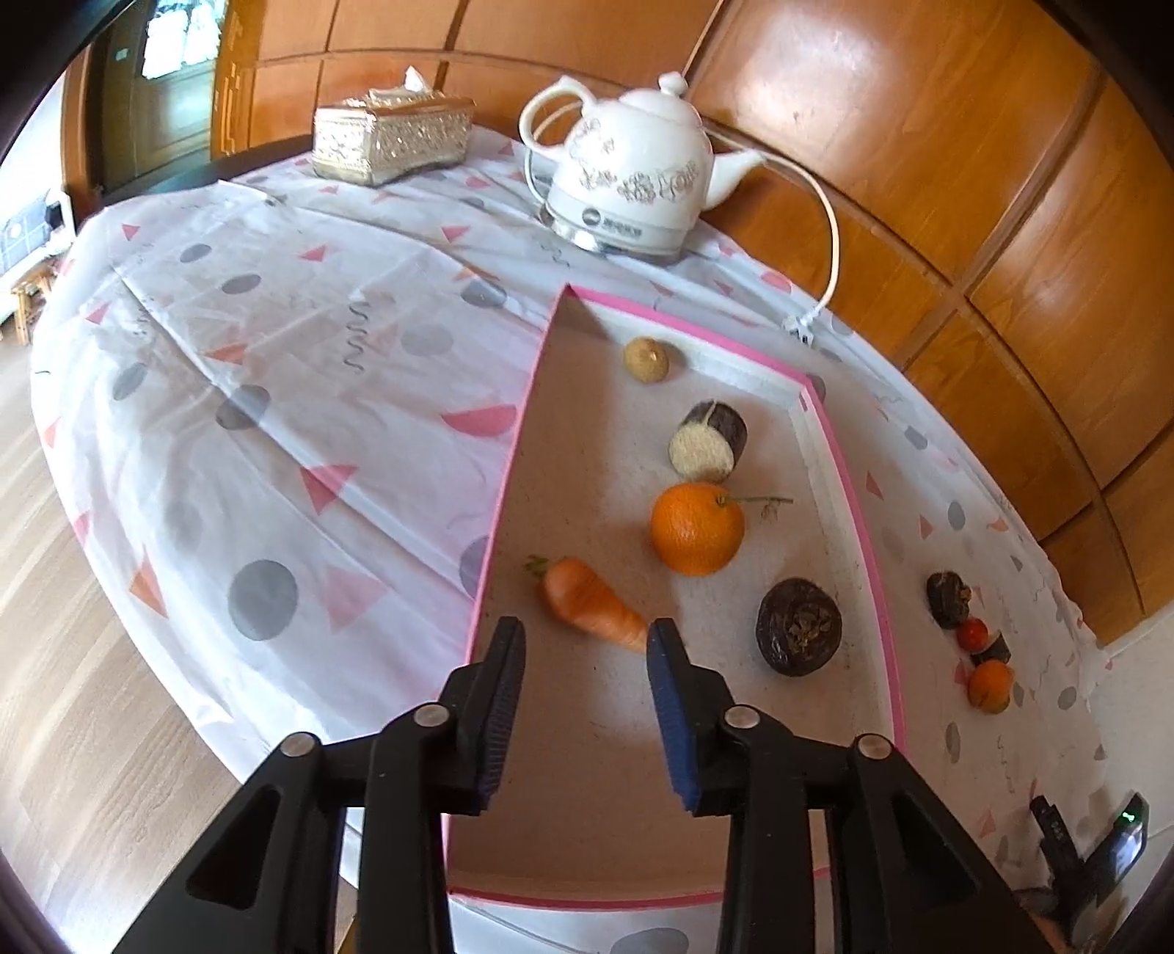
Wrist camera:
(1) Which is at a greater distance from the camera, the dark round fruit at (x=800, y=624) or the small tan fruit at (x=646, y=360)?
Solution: the small tan fruit
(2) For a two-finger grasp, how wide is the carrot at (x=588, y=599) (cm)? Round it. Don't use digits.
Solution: two centimetres
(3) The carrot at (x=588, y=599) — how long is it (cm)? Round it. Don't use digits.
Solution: five centimetres
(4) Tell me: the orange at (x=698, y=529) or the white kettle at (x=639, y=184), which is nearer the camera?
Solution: the orange
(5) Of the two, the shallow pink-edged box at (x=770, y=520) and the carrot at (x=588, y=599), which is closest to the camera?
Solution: the carrot
